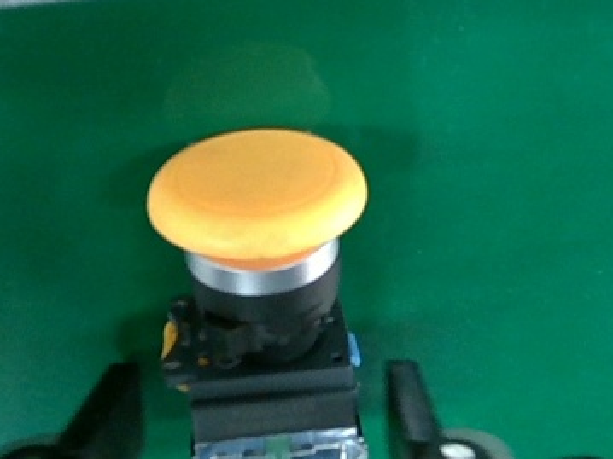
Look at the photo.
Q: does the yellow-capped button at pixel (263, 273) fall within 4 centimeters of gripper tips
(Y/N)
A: N.
